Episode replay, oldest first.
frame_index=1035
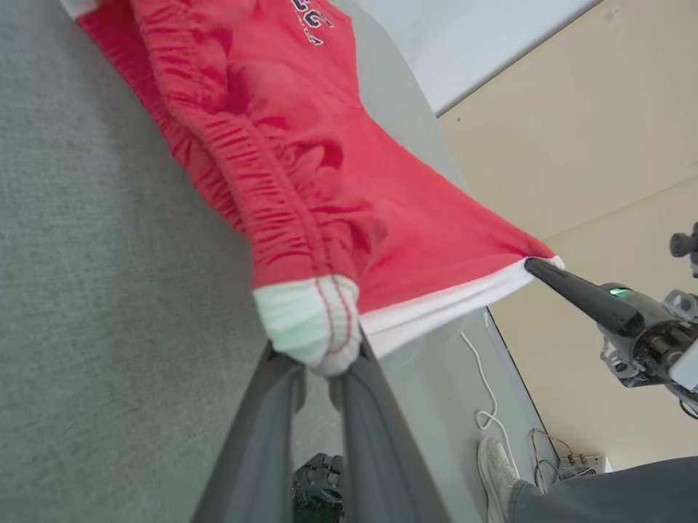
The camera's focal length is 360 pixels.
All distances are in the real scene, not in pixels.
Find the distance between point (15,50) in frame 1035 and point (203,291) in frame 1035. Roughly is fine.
The distance is about 11 cm.
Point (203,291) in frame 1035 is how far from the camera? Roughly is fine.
It's 14 cm away.
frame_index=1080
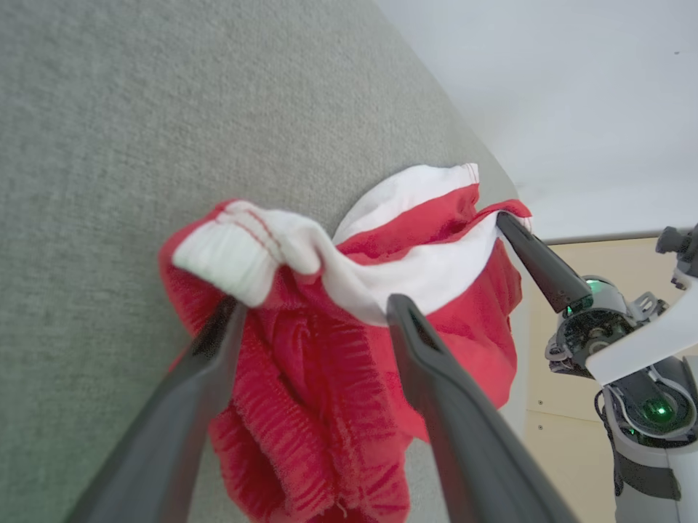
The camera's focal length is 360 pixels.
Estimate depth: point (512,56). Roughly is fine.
The camera is 47 cm from point (512,56).
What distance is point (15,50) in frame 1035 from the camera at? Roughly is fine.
That's 11 cm.
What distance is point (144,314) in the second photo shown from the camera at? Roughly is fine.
It's roughly 10 cm from the lens.
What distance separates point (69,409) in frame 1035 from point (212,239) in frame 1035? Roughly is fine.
Just about 8 cm.
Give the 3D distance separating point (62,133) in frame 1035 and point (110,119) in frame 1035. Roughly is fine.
Looks like 2 cm.
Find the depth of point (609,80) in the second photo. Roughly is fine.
Depth: 50 cm.
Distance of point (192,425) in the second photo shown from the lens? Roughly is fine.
Estimated at 6 cm.
